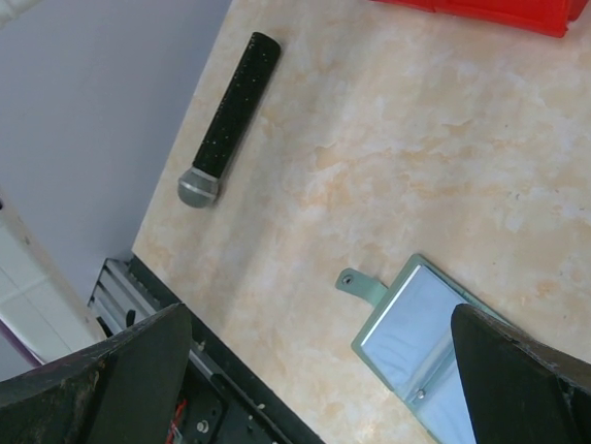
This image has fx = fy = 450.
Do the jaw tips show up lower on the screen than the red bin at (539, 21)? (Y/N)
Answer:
Y
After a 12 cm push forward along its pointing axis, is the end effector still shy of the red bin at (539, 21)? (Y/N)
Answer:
Y
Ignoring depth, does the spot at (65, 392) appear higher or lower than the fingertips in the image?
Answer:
Lower
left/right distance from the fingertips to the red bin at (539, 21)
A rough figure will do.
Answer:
Right by 16 cm
